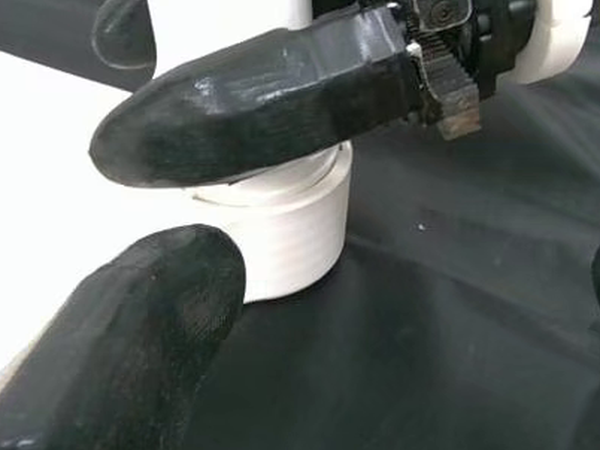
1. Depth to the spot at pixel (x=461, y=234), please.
22 centimetres.
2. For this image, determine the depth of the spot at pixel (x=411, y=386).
17 centimetres.
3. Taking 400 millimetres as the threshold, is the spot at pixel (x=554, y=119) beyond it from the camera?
No.
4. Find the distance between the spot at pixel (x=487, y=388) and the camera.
17 centimetres.
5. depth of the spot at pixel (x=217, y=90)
11 centimetres.
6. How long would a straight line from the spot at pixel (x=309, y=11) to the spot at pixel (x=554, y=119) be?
19 centimetres.
